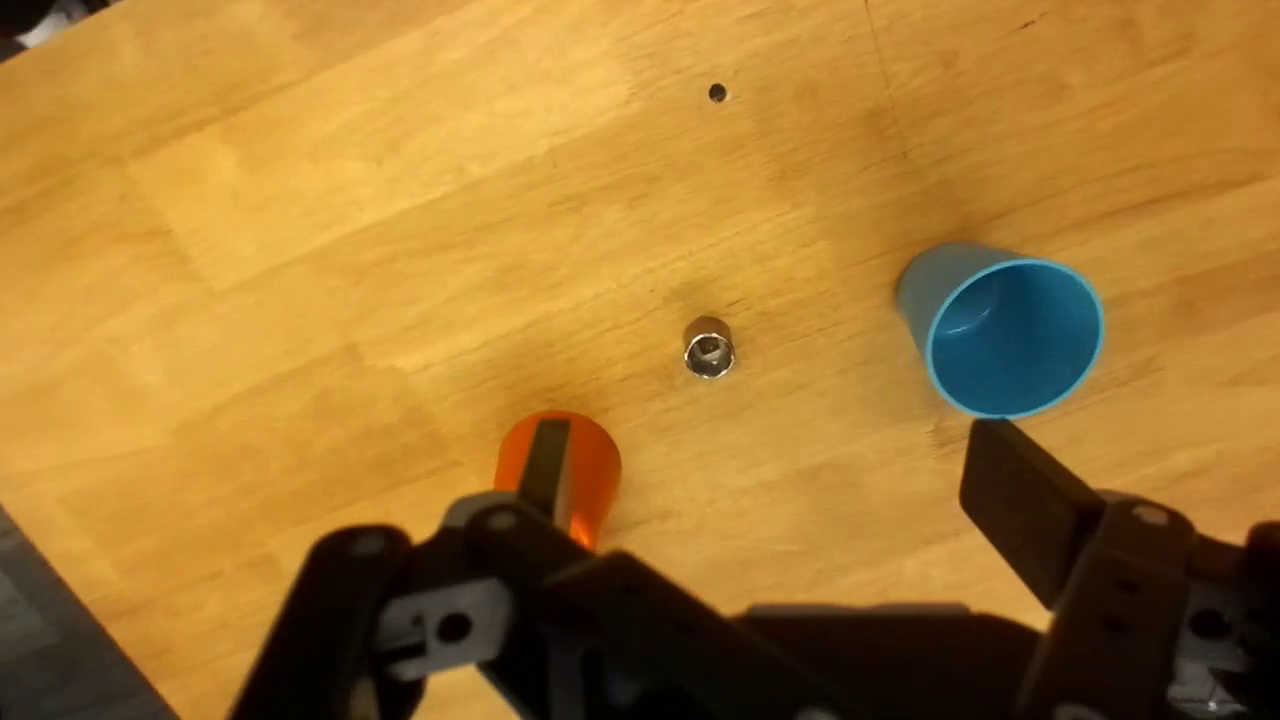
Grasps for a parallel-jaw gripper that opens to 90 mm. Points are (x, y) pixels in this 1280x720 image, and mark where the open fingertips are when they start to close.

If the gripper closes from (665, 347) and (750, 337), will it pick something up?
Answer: Yes

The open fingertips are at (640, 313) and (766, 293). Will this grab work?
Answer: No

